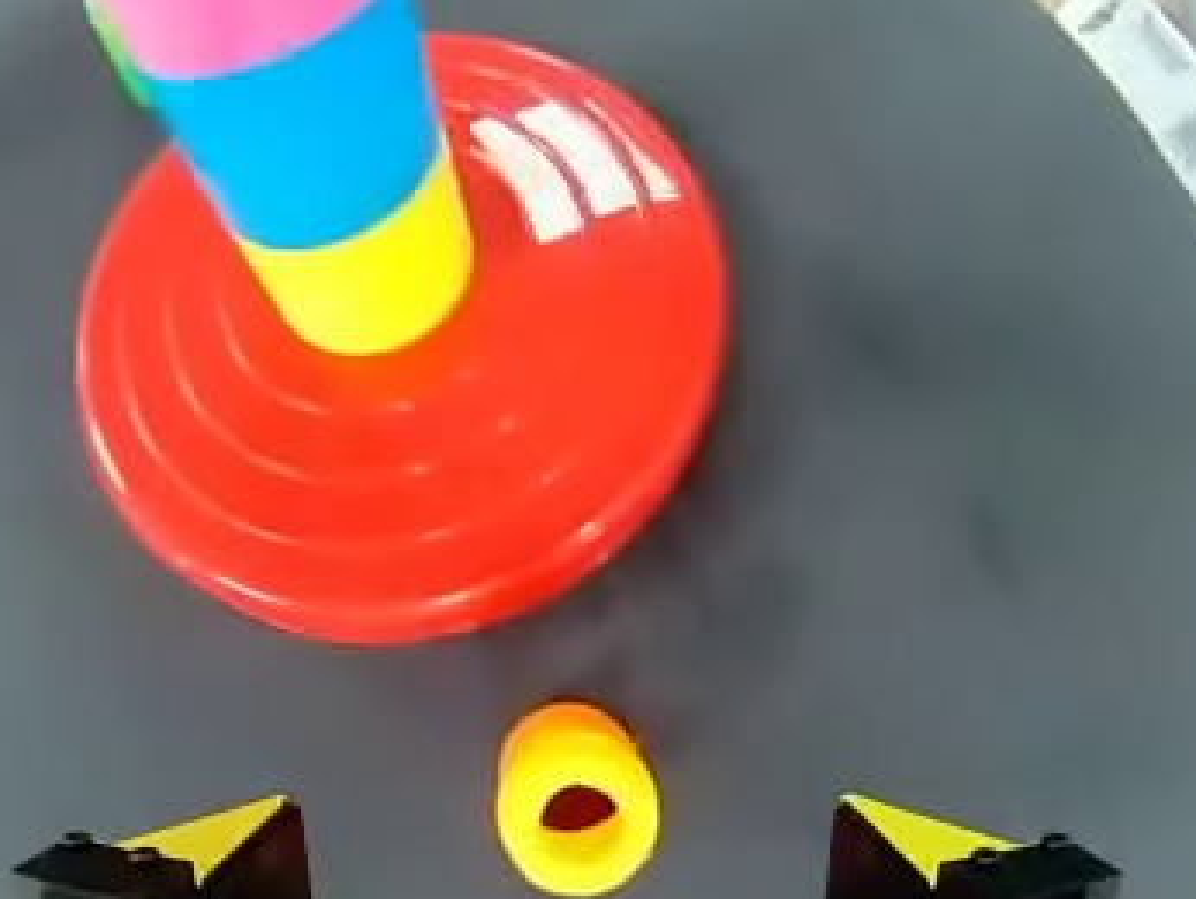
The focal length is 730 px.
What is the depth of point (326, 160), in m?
0.09
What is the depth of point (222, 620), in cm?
16.6
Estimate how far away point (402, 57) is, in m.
0.09
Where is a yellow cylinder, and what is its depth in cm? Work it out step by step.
Location: (578, 855)
Edge pixels: (499, 800), (658, 800)
Span in pixels = 658 - 499 = 159 px
Actual span ≈ 2.7 cm
Depth = focal length × actual span / span in pixels = 730 × 2.7 / 159 = 12.4 cm
